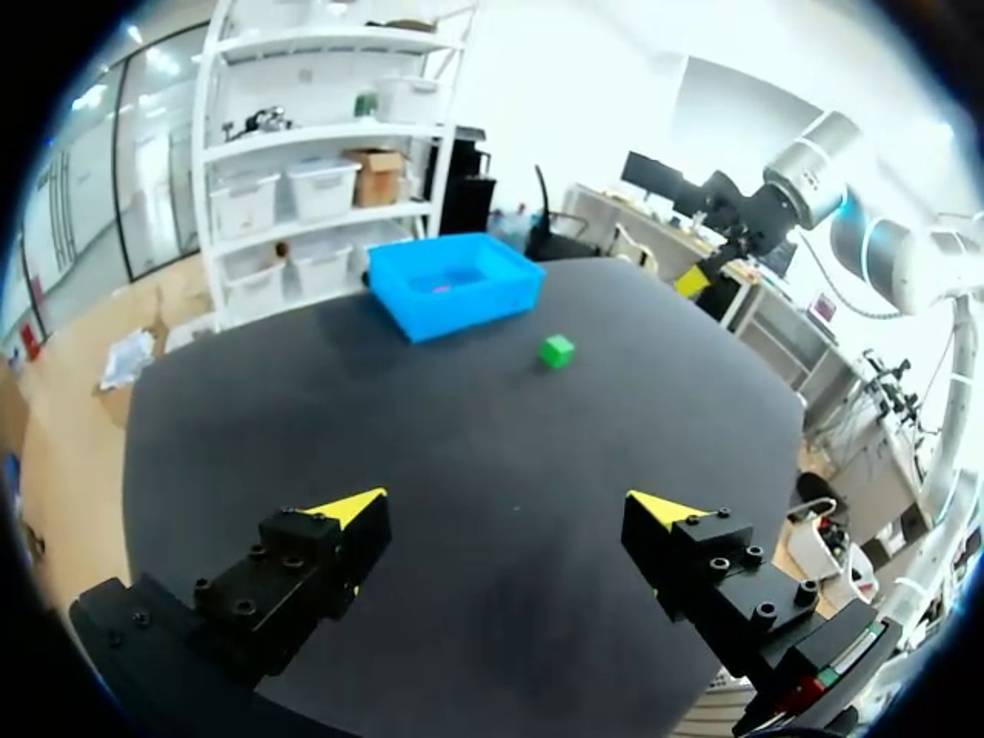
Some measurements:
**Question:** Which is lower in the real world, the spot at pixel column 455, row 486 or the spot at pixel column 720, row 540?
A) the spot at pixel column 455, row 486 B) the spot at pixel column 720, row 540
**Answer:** A

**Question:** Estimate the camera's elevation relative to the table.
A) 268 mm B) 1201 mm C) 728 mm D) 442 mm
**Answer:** A

